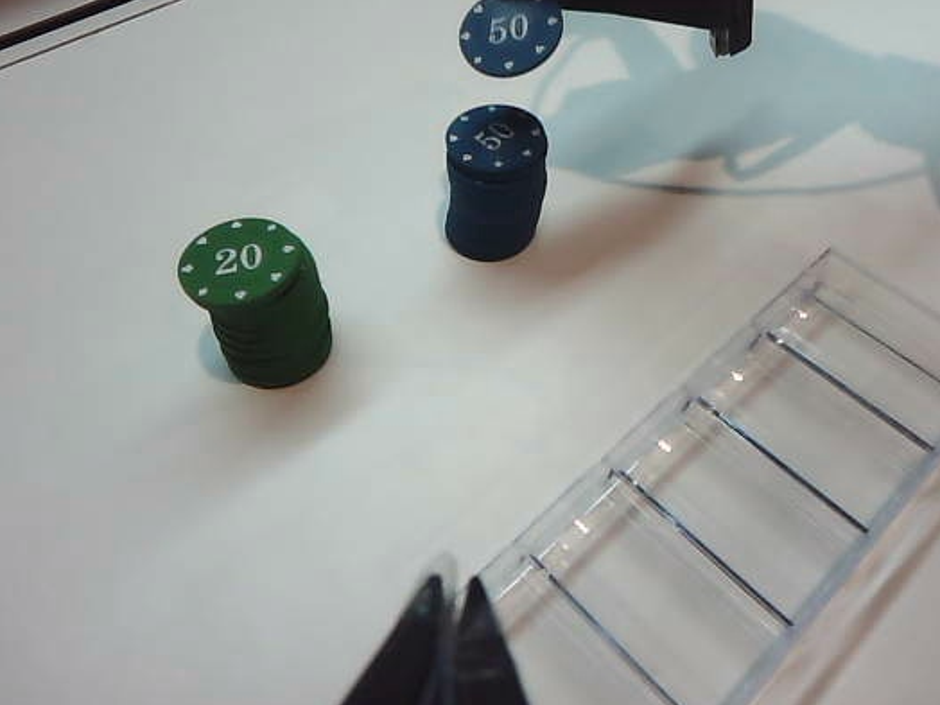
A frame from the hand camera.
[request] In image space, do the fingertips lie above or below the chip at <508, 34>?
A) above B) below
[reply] B
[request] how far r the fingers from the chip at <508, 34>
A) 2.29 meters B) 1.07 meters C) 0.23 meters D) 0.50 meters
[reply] C
